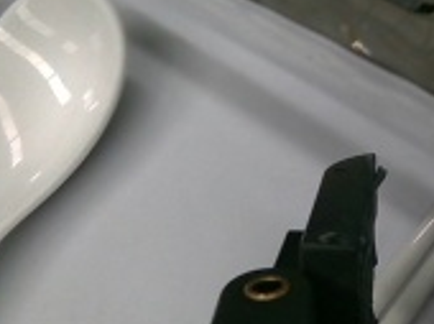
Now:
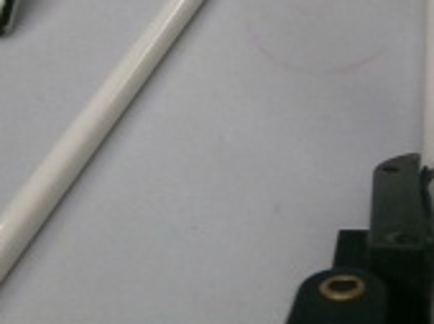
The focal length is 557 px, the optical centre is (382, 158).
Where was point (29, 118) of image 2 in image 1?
out of view
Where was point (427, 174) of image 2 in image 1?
on the gripper
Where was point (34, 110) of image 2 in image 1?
out of view
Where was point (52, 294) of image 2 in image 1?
out of view
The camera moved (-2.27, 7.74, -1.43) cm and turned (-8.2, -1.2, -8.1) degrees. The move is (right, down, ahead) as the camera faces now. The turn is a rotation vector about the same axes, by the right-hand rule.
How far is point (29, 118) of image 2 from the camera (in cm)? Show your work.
Same point in image 1: out of view, so can't triangulate
Depth by eye ≈ 12.4 cm
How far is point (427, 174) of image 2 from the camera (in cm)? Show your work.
Same point in image 1: it moves with the camera, so can't triangulate
Depth by eye ≈ 9.6 cm
